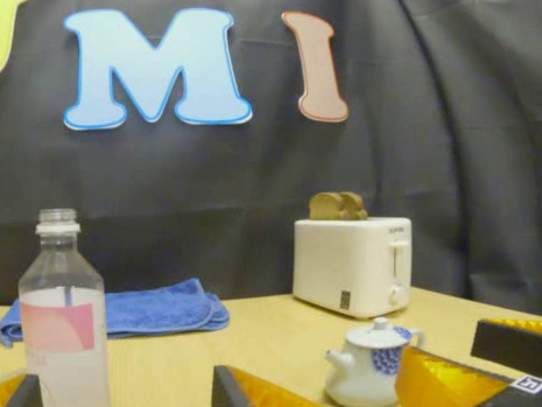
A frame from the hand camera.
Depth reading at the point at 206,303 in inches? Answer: 22.1 inches
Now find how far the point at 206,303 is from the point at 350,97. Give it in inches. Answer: 25.0 inches
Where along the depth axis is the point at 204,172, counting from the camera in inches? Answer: 27.4 inches
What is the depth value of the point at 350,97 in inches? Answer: 34.4 inches
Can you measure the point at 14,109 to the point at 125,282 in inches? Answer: 17.0 inches
